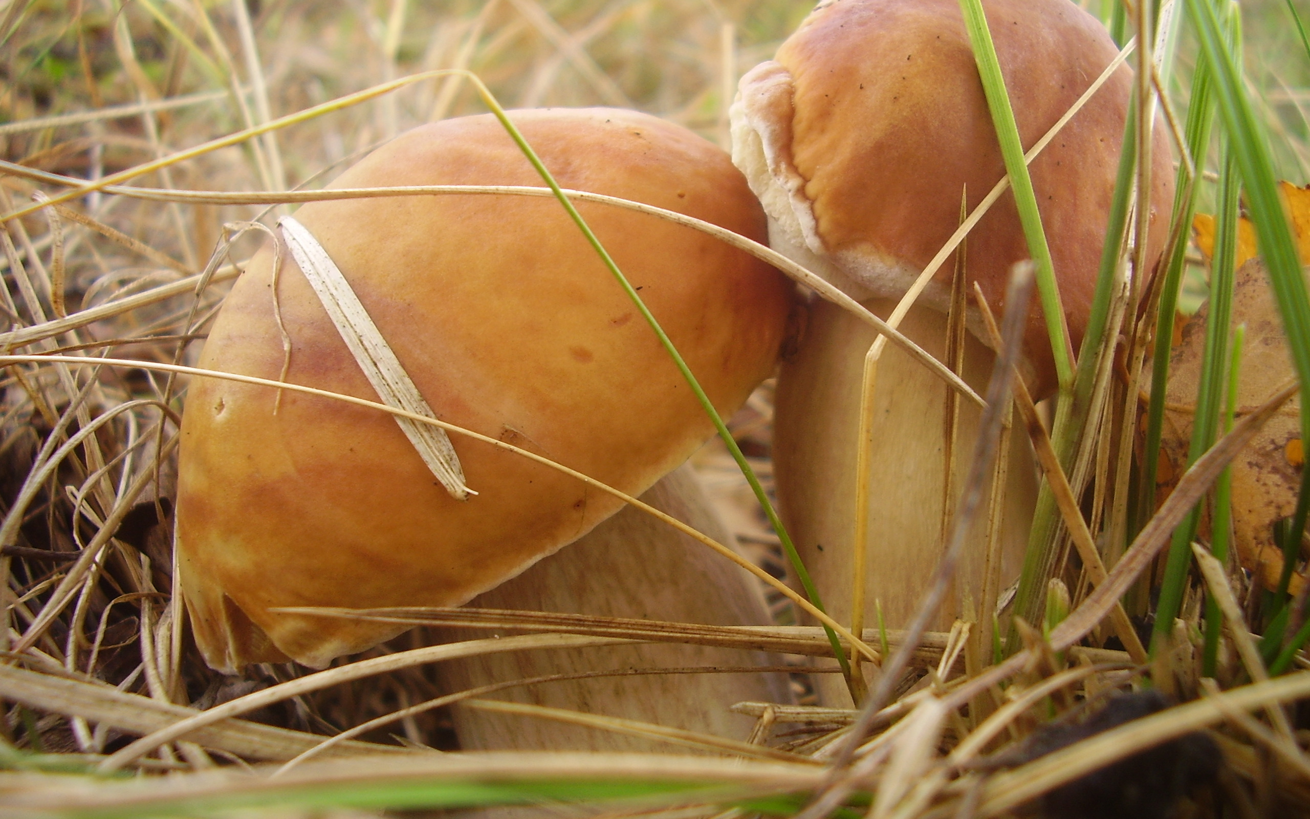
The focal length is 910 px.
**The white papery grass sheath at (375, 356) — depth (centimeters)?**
11.0 cm

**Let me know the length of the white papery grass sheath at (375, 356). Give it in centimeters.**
4.1 cm

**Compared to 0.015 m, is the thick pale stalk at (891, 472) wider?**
yep

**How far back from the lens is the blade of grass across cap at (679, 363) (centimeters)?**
10.7 cm

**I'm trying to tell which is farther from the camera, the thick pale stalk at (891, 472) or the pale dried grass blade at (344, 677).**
the thick pale stalk

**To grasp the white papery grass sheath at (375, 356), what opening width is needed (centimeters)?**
0.4 cm

